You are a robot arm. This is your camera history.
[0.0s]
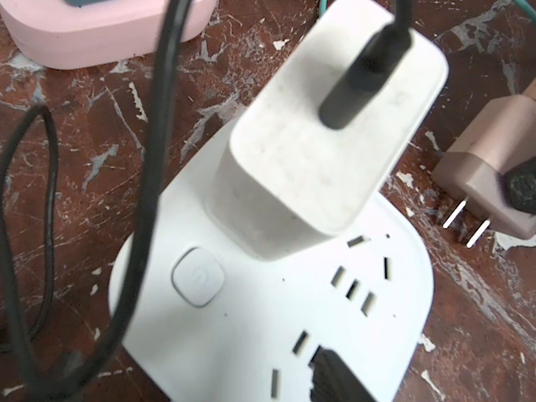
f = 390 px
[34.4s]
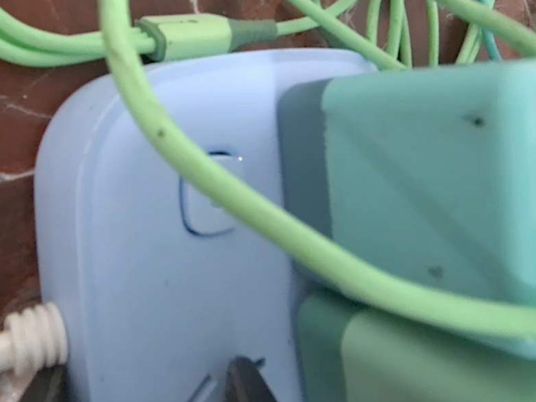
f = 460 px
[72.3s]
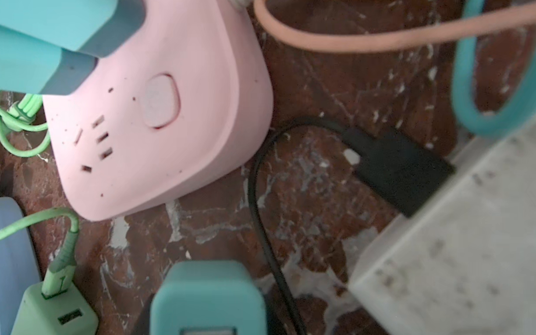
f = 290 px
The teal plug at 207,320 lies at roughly 6.6 cm from the camera.
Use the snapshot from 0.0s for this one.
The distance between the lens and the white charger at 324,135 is 8.7 cm.
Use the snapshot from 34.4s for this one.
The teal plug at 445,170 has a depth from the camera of 8.0 cm.
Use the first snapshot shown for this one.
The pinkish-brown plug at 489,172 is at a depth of 18.8 cm.
